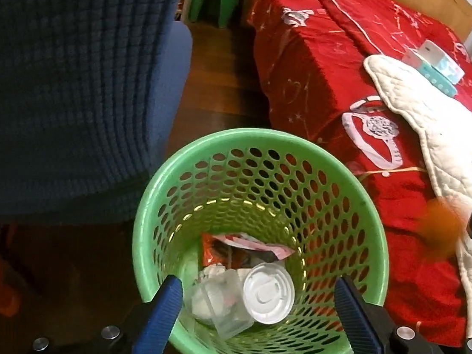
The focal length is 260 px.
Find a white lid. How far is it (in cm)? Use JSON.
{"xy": [267, 295], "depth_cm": 37.4}
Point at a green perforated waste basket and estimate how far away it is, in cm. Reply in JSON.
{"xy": [155, 209], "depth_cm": 22.2}
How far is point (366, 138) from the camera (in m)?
0.384
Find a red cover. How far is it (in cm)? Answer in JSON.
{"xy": [342, 78], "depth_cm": 46.2}
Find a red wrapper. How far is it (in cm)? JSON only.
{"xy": [240, 248], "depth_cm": 40.2}
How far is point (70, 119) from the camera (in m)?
0.132
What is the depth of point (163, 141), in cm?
29.2
